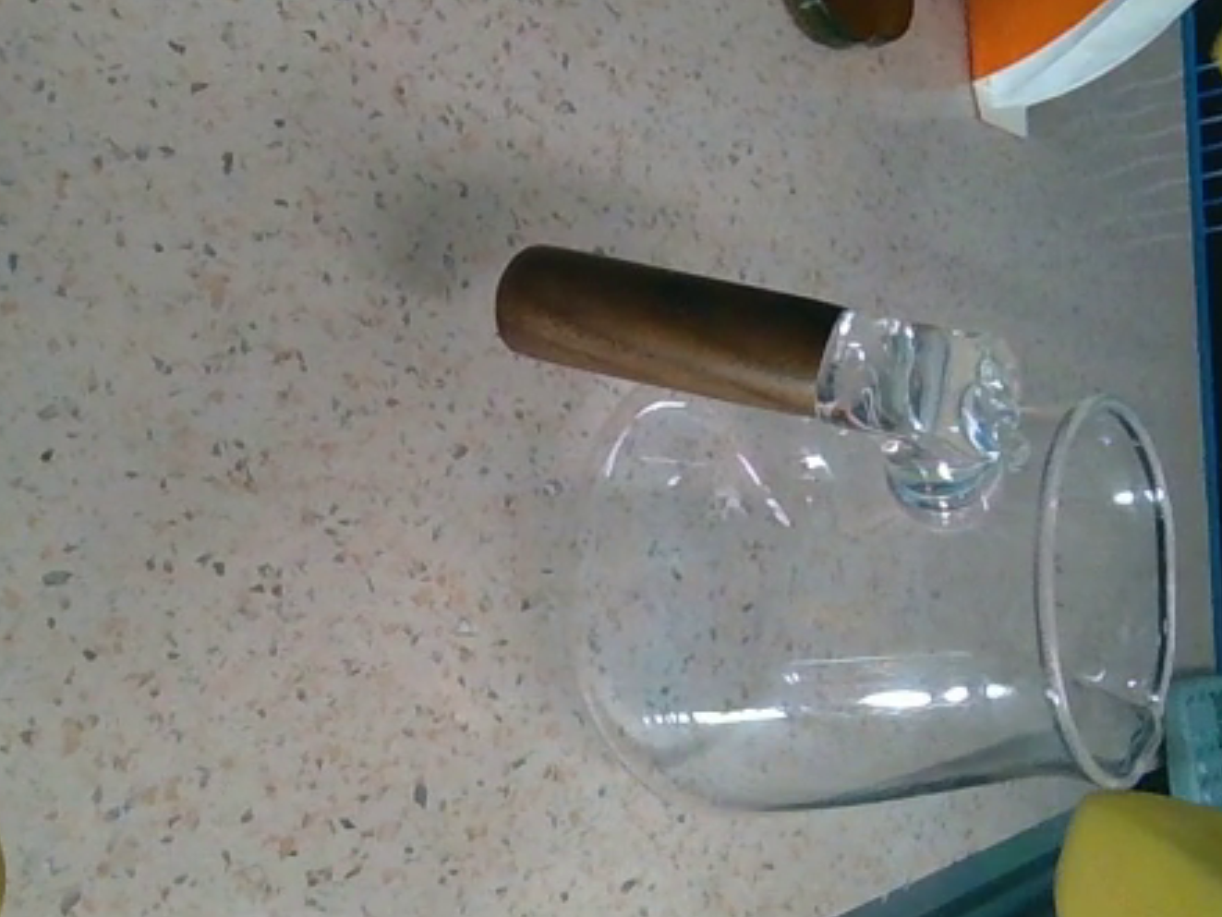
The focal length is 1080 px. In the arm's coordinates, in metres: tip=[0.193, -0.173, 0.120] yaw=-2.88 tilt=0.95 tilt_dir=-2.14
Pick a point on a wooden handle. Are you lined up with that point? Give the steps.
Wooden handle: pixel (660, 331)
Spot straight below the gripper: (30, 717)
Offset right in the image ~ 0.082 m
Offset up in the image ~ 0.065 m
Image right, in the arm's axes = (cos(yaw), sin(yaw)) = (cos(-2.88), sin(-2.88)) = (-0.966, -0.259)
Image up, in the arm's axes = (-sin(yaw), cos(yaw)) = (0.259, -0.966)
Move = offset right * image right + offset up * image up = 0.082 * (-0.966, -0.259) + 0.065 * (0.259, -0.966) = (-0.062, -0.084) m
Goal = tip + move = (0.193, -0.173) + (-0.062, -0.084) = (0.131, -0.257) m
Distance to move = sqrt((-0.062)**2 + (-0.084)**2) = 0.104 m
Lined up (within 0.02 m)? 0.104 >= 0.02, so no
